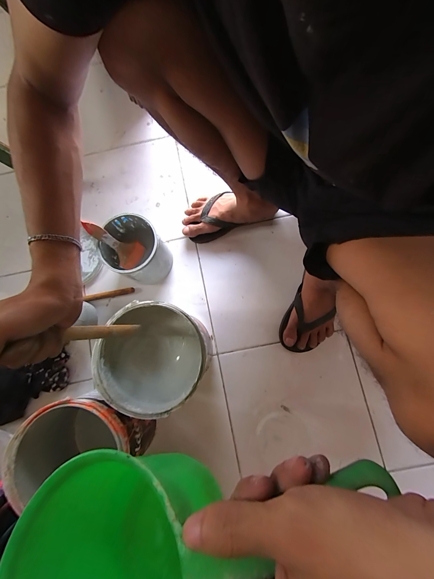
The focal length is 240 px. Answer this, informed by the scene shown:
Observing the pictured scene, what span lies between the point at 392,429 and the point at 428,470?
0.113 m

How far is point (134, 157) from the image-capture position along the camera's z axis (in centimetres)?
65.2

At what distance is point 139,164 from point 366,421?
82.4 centimetres

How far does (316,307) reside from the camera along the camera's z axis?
1.633 feet

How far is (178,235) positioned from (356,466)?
558 mm

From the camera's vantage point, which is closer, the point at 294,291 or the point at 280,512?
the point at 280,512

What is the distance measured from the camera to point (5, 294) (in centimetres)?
65.1

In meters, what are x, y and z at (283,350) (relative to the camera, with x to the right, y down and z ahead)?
(0.154, 0.141, 0.552)

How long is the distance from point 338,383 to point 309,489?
0.492 m

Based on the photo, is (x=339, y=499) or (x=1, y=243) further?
(x=1, y=243)

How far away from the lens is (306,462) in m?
0.133

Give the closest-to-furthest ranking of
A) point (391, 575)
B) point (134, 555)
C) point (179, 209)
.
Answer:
point (391, 575)
point (134, 555)
point (179, 209)

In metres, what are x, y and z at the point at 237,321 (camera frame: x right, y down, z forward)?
(0.049, 0.075, 0.569)

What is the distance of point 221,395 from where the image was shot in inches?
21.23

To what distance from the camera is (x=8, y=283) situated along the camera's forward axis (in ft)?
2.143

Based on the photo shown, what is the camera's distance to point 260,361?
1.817 ft

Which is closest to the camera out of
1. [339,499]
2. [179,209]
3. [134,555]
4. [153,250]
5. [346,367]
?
[339,499]

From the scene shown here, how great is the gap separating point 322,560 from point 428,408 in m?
0.139

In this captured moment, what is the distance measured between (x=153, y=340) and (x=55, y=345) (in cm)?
18.1

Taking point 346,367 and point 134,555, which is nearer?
point 134,555

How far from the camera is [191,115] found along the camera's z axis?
289 mm

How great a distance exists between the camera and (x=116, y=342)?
0.435m

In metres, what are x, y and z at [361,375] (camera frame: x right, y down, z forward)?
(0.325, 0.192, 0.539)
